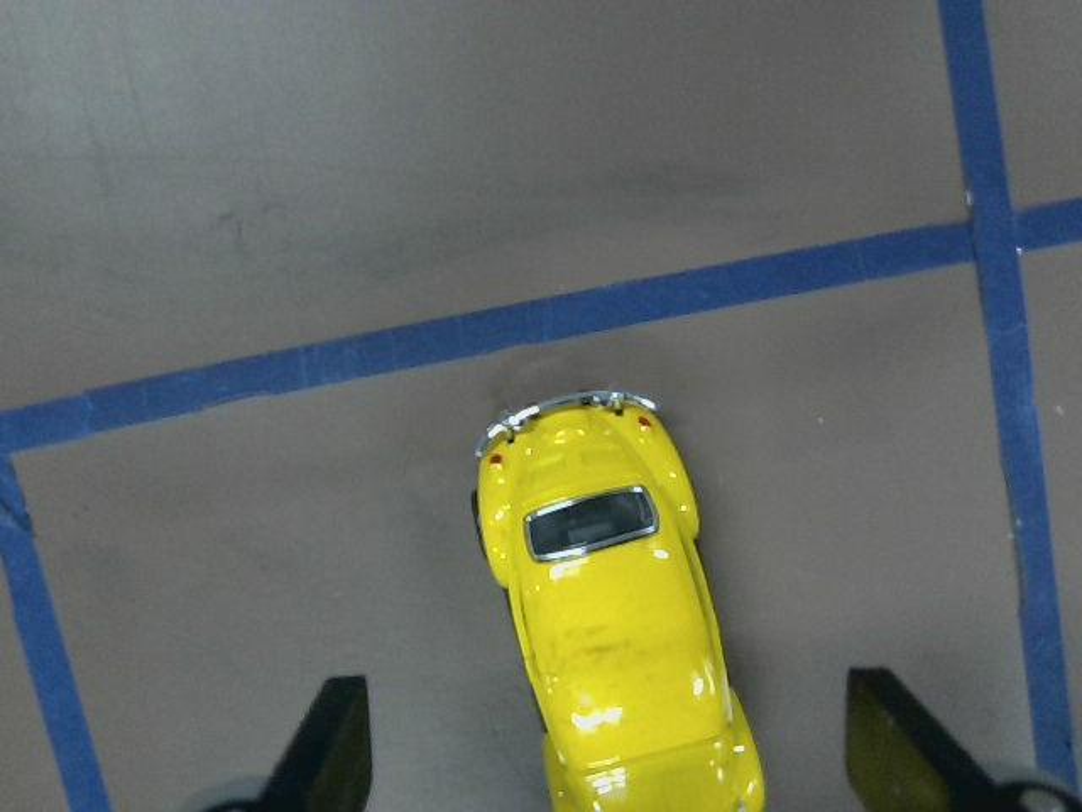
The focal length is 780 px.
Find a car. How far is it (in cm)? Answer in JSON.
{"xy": [584, 498], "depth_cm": 16.2}
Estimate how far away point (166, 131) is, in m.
0.176
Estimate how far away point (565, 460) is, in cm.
16.4
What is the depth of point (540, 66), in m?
0.176
